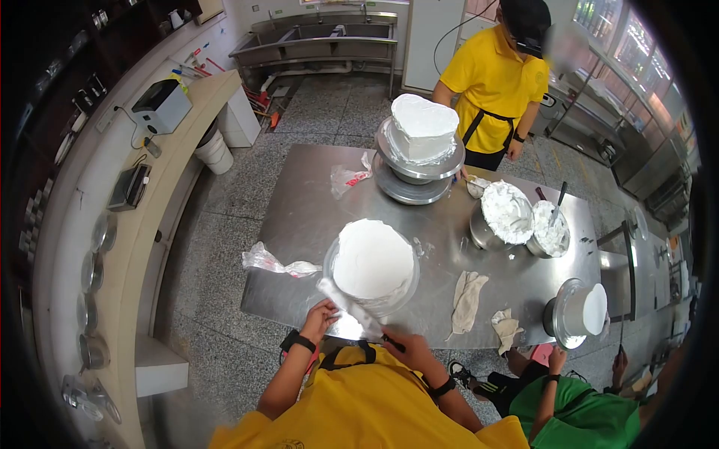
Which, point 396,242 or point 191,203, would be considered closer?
point 396,242

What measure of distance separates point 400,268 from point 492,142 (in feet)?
2.636

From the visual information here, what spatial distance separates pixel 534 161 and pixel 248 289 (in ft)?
8.823

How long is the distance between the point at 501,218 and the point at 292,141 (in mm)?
1867

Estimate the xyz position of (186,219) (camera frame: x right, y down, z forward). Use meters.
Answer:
(-1.520, -0.038, 1.664)

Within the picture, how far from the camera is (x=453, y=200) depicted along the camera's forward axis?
2.934 feet

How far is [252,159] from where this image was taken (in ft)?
6.357

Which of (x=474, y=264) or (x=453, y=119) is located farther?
(x=474, y=264)

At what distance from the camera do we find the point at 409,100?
60.2 cm

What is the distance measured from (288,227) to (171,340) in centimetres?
162.5

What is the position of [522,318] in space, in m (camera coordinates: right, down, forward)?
(0.659, 0.371, 0.674)

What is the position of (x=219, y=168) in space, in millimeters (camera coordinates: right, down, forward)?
(-1238, -510, 1796)

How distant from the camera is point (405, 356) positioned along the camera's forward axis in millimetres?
443

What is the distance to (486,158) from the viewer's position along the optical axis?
1080mm

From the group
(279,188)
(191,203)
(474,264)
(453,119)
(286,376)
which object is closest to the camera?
(286,376)

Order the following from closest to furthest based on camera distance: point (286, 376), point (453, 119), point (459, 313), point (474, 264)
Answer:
point (286, 376) < point (453, 119) < point (459, 313) < point (474, 264)

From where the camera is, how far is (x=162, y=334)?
124.9cm

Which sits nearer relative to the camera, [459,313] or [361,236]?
[361,236]

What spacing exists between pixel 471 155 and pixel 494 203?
0.489 meters

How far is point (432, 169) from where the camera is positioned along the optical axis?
0.633 m

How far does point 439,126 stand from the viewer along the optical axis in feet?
1.830

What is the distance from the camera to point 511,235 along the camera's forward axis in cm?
59.7

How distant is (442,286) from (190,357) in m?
1.851
